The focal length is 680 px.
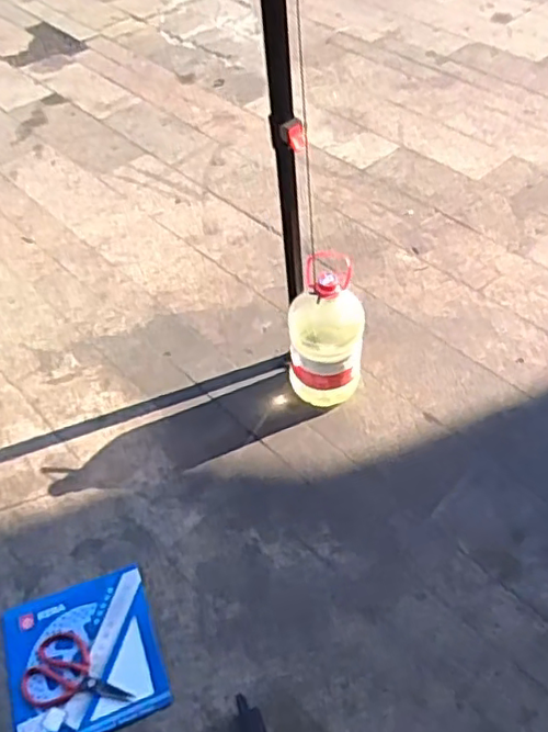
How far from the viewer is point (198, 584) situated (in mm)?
1276

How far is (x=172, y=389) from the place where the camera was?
155.3cm

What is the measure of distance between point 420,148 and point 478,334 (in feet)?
2.530

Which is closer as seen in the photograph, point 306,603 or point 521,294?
point 306,603

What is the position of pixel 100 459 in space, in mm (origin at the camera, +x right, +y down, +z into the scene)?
(-351, 185, 1446)

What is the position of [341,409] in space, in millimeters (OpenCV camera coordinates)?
(147, 90, 1465)

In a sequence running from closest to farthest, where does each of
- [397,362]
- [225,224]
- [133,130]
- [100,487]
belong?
[100,487], [397,362], [225,224], [133,130]

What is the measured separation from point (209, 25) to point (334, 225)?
1.270 metres

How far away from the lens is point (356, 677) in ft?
3.724

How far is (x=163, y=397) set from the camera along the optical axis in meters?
1.536

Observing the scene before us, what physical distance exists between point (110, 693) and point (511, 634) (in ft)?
2.179

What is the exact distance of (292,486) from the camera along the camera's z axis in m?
1.379

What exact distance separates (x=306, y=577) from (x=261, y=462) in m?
0.254

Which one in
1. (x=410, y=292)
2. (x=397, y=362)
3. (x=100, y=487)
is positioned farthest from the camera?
(x=410, y=292)

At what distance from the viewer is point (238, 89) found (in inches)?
91.92

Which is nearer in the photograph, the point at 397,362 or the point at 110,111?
the point at 397,362

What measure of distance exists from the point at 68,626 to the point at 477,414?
88.2 centimetres

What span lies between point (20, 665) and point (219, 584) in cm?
34.2

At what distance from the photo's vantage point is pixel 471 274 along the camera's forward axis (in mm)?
1706

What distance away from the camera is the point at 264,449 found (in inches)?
56.14

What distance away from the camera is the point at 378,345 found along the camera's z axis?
1583 mm

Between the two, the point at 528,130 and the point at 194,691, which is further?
the point at 528,130

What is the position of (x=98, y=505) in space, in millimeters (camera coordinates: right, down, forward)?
(-339, 266, 1384)
